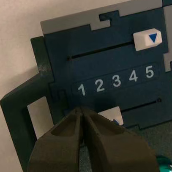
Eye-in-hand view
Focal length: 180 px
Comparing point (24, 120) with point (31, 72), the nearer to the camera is point (24, 120).
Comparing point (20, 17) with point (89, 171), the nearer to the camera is point (89, 171).
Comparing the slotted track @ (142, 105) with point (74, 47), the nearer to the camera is point (74, 47).
